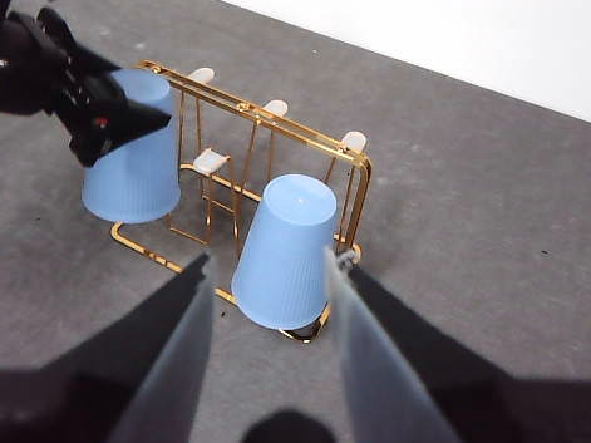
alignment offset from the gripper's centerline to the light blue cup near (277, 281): left by 0.2 cm; down by 17.0 cm
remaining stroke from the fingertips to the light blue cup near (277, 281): 24.9 cm
